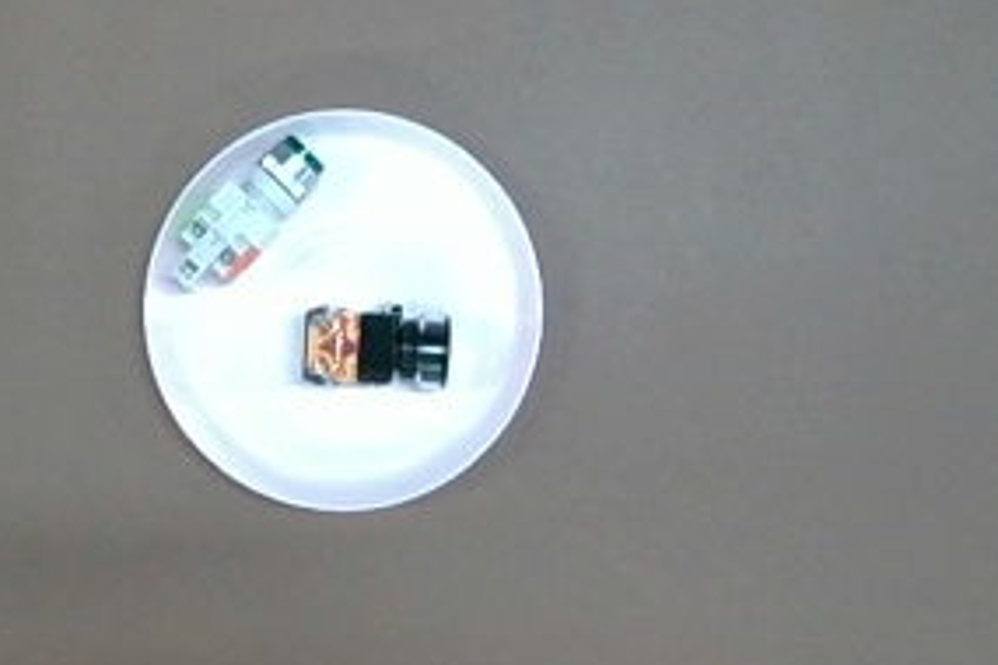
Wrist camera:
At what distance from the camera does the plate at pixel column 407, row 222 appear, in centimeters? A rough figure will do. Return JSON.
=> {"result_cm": 64}
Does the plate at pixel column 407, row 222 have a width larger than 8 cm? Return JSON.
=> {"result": true}
